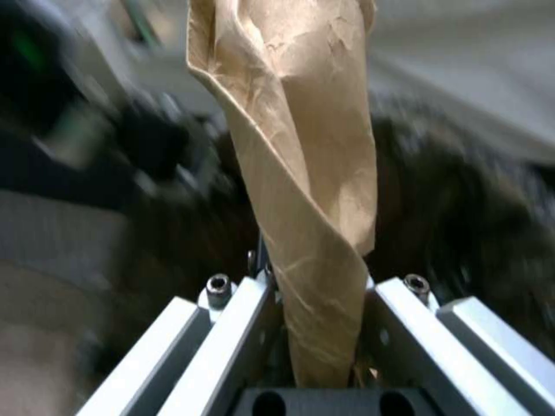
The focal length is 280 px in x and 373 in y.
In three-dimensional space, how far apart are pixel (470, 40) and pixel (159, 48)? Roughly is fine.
32 cm
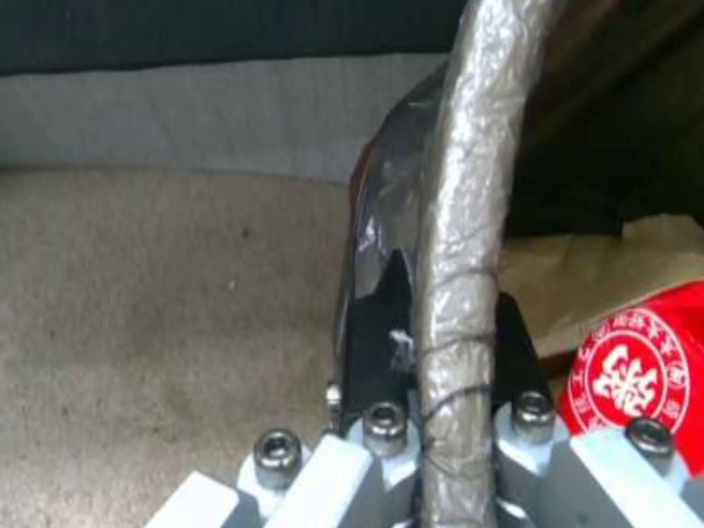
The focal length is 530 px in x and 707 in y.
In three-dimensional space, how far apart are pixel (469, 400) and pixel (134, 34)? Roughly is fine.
22 cm
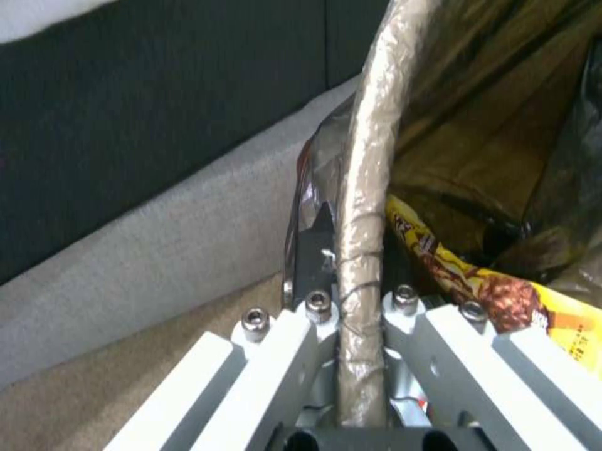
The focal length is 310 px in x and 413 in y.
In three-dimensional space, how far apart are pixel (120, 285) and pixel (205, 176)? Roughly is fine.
15 cm
